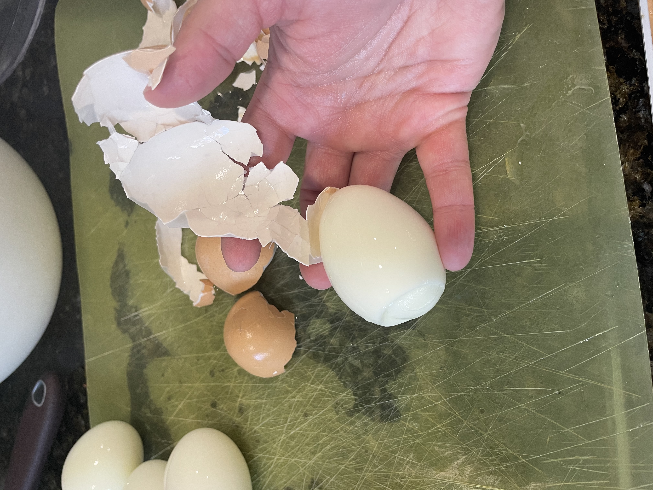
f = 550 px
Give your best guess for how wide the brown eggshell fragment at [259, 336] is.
about 35 mm
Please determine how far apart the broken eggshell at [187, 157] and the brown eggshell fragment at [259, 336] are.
about 76 mm
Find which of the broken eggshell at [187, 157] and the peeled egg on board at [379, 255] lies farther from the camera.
the broken eggshell
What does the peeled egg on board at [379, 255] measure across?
about 38 mm
